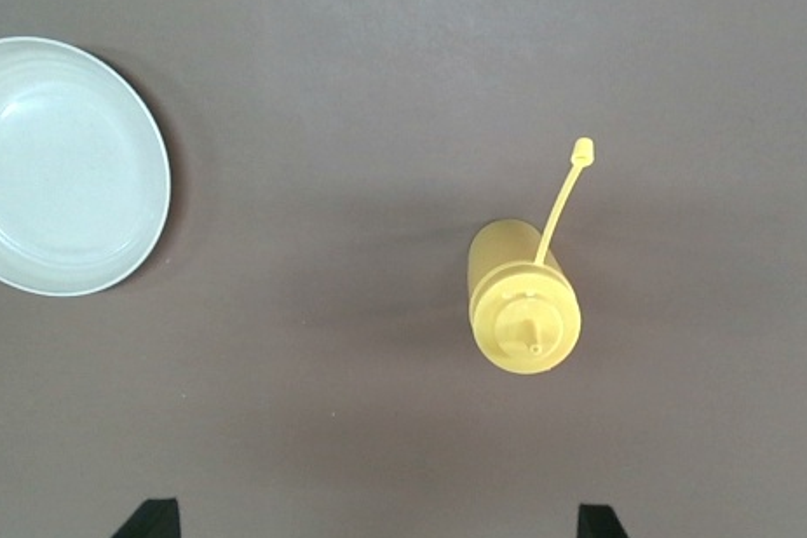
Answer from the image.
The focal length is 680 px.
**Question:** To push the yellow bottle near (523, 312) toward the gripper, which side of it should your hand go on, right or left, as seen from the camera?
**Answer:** Right

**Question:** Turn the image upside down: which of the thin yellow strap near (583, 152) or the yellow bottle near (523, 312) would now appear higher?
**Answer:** The yellow bottle

